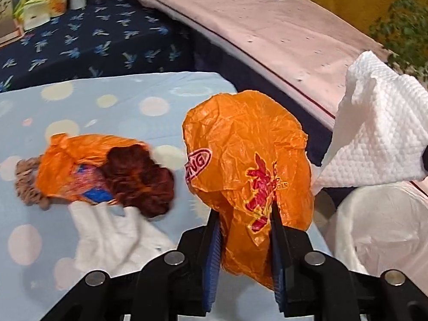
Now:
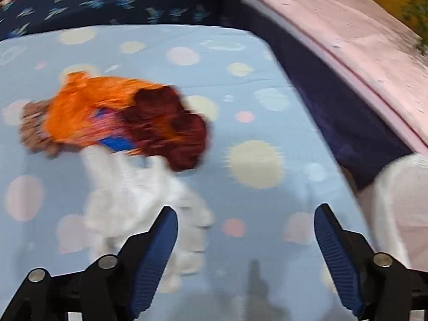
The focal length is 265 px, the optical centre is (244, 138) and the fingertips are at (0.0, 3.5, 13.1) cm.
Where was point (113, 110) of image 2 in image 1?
[93, 166]
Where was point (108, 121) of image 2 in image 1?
[89, 175]
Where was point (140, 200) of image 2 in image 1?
[120, 245]
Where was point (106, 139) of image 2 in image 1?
[88, 192]
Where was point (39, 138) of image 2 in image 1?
[32, 193]
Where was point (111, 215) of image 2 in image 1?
[97, 258]
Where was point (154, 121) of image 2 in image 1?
[127, 175]
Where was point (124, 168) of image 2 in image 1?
[105, 218]
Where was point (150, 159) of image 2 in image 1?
[126, 210]
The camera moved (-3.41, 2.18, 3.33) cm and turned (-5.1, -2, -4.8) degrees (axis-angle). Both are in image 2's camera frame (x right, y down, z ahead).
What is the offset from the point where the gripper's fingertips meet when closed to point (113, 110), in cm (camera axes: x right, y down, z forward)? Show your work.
Same point in image 1: (93, 166)
Lens distortion: too large to triangulate
Estimated depth ≈ 24.3 cm
Right of the camera ≈ -13.2 cm
Down from the camera ≈ -2.9 cm
From the fingertips = (right, down, depth) - fingertips = (-13.2, -2.9, 24.3) - (0.0, 3.5, 13.1) = (-13.2, -6.4, 11.2) cm
Would closing now pinch that exact spot? no
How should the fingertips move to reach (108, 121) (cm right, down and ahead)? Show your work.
Same point in image 1: (89, 175)
Lens distortion: too large to triangulate
Estimated depth ≈ 24.0 cm
Right of the camera ≈ -13.6 cm
Down from the camera ≈ -1.8 cm
From the fingertips = (right, down, depth) - fingertips = (-13.6, -1.8, 24.0) - (0.0, 3.5, 13.1) = (-13.6, -5.3, 10.9) cm
Would closing now pinch that exact spot? no
